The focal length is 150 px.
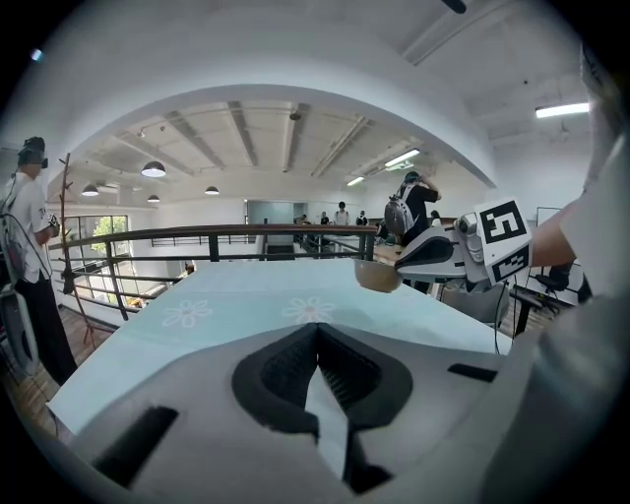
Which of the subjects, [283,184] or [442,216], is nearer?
[442,216]

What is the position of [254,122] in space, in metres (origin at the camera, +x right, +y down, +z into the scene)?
(-1.617, -3.404, 3.070)

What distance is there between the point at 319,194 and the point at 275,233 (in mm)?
5432

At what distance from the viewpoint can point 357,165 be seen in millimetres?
5231

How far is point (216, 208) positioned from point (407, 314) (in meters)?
6.633

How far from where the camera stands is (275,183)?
561.9cm

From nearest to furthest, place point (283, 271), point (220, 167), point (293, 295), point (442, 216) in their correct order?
point (293, 295) < point (283, 271) < point (442, 216) < point (220, 167)

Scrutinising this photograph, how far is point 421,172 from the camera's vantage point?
12.535ft

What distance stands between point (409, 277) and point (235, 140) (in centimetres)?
554.1

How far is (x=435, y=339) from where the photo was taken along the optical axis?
0.270 metres

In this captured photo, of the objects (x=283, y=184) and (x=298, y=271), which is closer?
(x=298, y=271)

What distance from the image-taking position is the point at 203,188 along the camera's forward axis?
4.943 metres

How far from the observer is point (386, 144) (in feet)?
11.474

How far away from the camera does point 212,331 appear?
29.5cm

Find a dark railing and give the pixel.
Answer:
(198, 237)

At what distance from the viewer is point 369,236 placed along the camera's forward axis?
1.266m

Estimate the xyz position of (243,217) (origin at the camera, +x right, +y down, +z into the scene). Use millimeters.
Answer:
(-2829, -1312, 5475)

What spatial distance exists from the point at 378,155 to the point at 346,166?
1499 millimetres
